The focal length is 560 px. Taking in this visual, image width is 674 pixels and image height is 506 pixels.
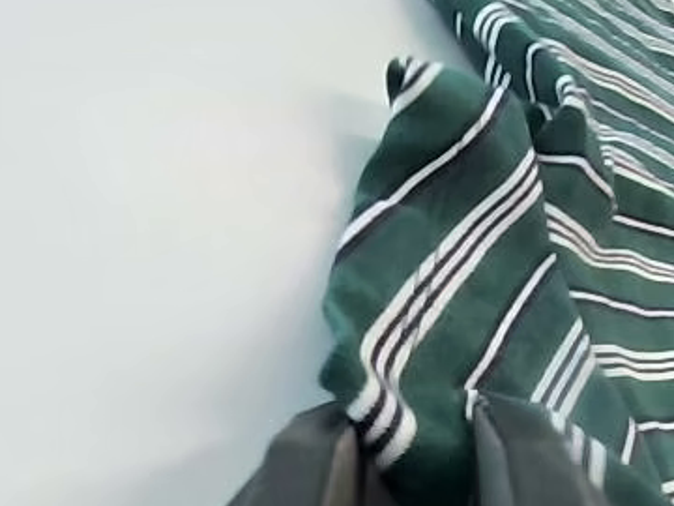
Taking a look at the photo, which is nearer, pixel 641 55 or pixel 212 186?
pixel 212 186

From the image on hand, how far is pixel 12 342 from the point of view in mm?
85

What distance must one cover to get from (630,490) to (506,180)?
0.07 metres

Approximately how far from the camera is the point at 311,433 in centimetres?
7.5

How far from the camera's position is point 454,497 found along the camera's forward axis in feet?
0.27

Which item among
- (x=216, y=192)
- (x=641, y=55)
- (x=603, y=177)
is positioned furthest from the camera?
(x=641, y=55)

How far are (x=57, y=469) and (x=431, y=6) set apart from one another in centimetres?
18.7

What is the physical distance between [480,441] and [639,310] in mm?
111

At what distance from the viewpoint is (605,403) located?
0.12 m

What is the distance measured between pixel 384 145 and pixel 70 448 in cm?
8.6

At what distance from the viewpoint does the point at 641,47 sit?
1.127 ft

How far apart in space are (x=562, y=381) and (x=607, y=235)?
74mm

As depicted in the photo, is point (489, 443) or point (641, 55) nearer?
point (489, 443)

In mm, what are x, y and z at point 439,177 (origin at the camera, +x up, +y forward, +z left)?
(17, 130, -23)

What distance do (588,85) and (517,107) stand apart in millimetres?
117

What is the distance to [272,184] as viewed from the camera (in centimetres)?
12.9

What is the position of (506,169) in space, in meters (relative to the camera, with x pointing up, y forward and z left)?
(0.020, 0.138, -0.041)

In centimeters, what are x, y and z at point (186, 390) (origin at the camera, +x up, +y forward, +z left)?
(-2.2, 9.3, 2.4)

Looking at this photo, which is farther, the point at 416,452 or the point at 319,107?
the point at 319,107

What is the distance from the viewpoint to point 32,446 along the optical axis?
0.08 m

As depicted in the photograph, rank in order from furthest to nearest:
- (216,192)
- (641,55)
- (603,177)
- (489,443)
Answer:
(641,55)
(603,177)
(216,192)
(489,443)

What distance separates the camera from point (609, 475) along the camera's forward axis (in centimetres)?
9.5

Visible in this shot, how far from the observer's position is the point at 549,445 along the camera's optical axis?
0.07 meters
